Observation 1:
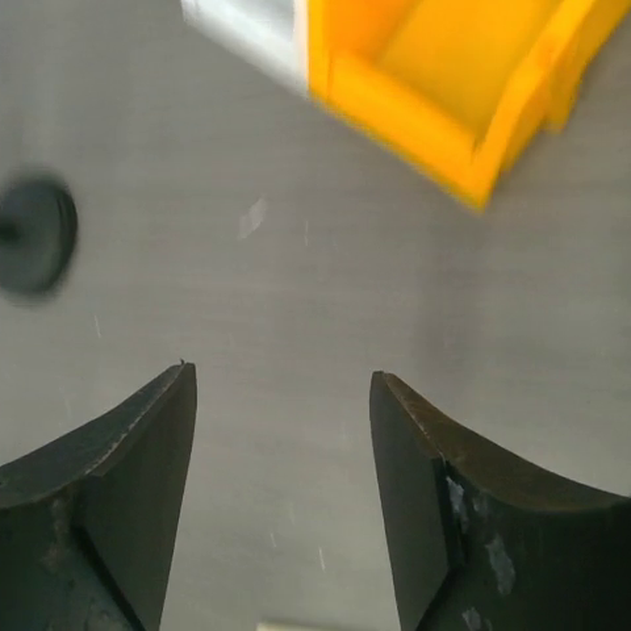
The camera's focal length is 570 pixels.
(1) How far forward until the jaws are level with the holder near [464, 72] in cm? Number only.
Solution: 20.7
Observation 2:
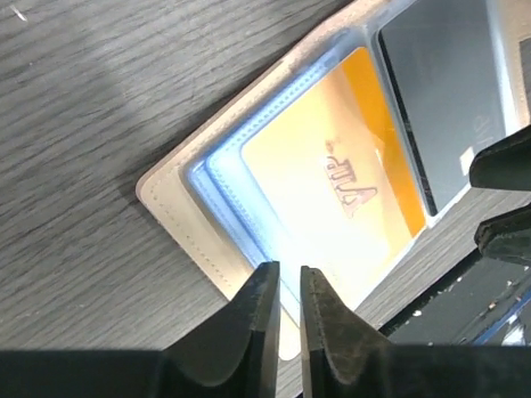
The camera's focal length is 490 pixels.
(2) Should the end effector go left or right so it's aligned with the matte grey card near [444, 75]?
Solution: right
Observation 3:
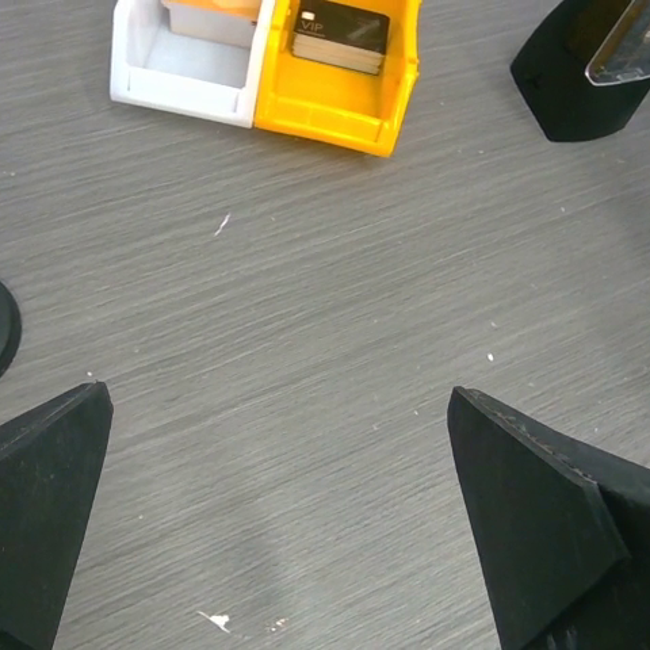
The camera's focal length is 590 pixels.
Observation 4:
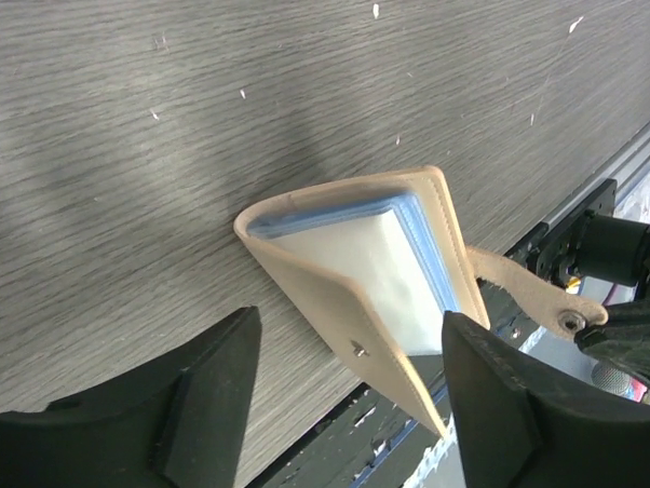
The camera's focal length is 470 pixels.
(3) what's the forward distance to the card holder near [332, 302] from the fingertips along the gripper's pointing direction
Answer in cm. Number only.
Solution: 1.6
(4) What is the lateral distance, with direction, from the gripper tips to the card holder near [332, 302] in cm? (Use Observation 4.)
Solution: 0.6 to the left
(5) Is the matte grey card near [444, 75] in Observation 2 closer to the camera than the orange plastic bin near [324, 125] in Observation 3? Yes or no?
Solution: yes
